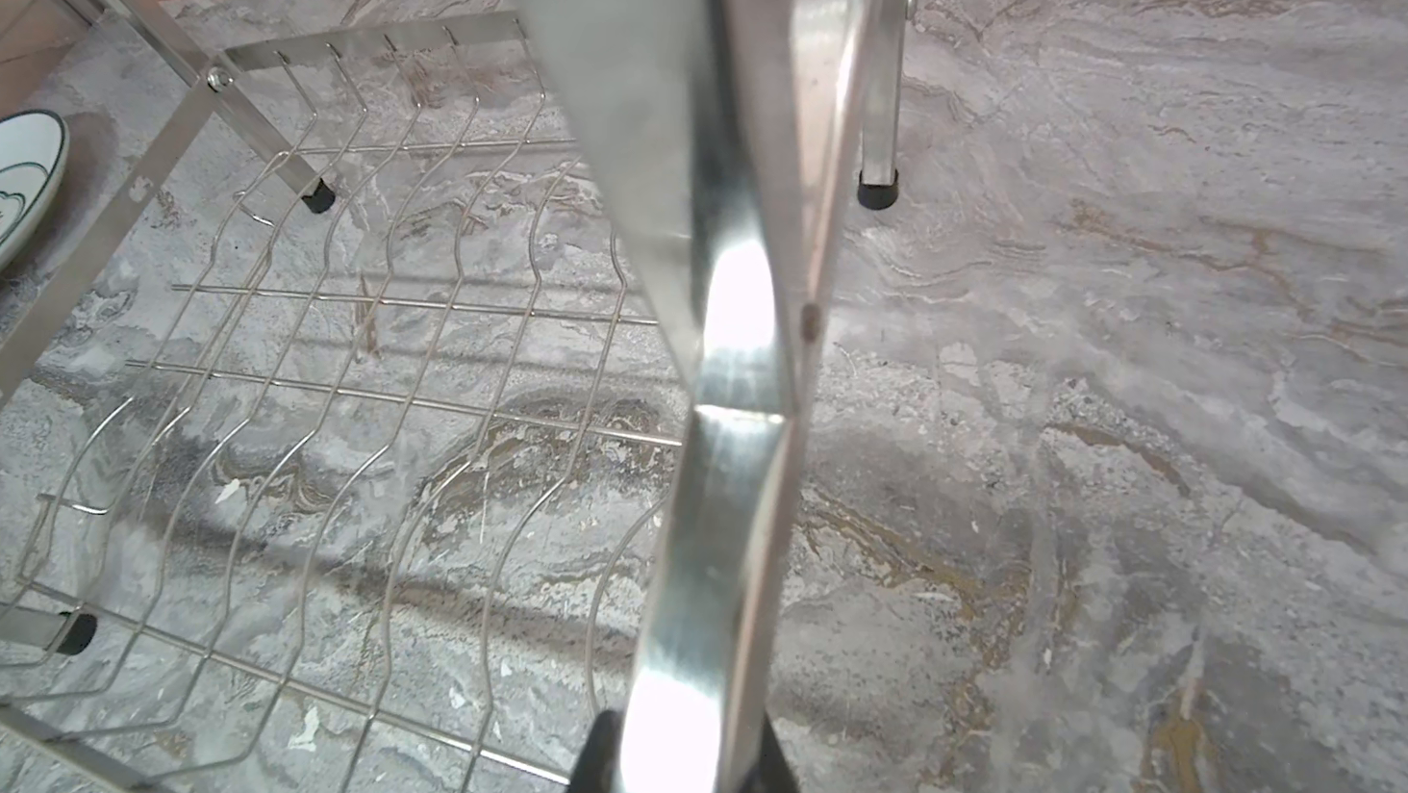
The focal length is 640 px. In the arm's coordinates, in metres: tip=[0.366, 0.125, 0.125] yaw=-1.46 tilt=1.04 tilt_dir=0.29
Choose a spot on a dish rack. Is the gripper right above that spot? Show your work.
Dish rack: pixel (407, 518)
Where the gripper would land: (665, 742)
Gap right in the image ≈ -0.143 m
Gap up in the image ≈ 0.083 m
Image right, in the arm's axes = (cos(yaw), sin(yaw)) = (cos(-1.46), sin(-1.46)) = (0.111, -0.994)
Image up, in the arm's axes = (-sin(yaw), cos(yaw)) = (0.994, 0.111)
Move = gap right × image right + gap up × image up = -0.143 × (0.111, -0.994) + 0.083 × (0.994, 0.111) = (0.067, 0.151) m
Target = tip + move = (0.366, 0.125) + (0.067, 0.151) = (0.433, 0.276) m
Distance to move = √(0.067² + 0.151²) = 0.165 m
Lined up (within 0.02 m)? 0.165 ≥ 0.02, so no
